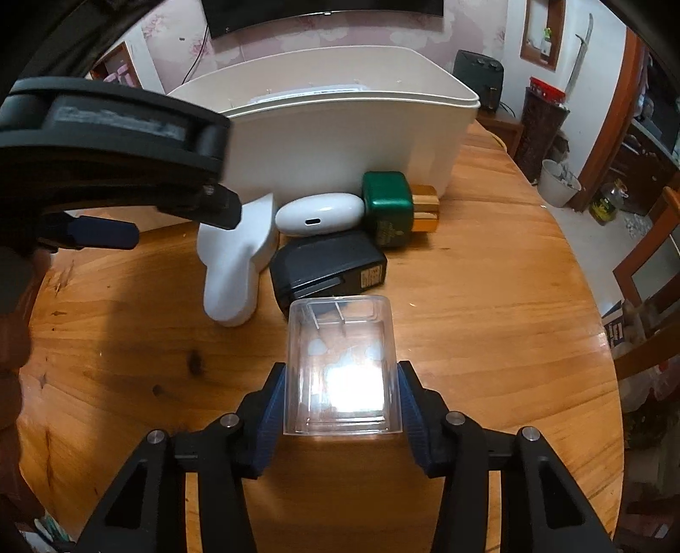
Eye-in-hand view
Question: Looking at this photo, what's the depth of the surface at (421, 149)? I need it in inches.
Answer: 5.3 inches

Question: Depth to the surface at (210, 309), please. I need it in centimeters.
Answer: 13.1 centimeters

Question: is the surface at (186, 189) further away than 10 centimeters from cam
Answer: No

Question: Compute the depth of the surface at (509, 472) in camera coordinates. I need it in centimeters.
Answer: 5.0 centimeters

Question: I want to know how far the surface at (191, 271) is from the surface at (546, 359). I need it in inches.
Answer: 9.4 inches

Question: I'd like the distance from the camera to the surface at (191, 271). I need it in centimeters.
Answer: 16.8 centimeters

